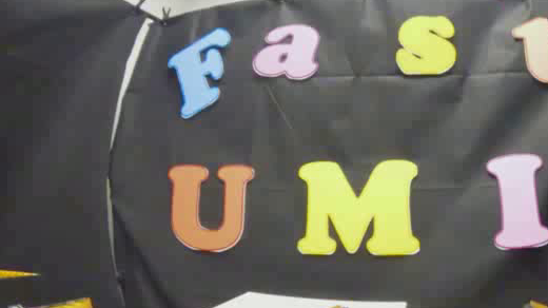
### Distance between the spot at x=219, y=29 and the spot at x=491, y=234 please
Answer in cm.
126.7 centimetres

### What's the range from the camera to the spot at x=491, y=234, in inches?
29.1 inches

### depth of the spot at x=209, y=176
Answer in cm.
112.7 centimetres

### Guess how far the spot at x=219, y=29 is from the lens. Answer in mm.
1270 millimetres

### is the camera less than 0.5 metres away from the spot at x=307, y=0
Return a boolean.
false

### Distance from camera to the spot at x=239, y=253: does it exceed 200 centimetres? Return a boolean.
false

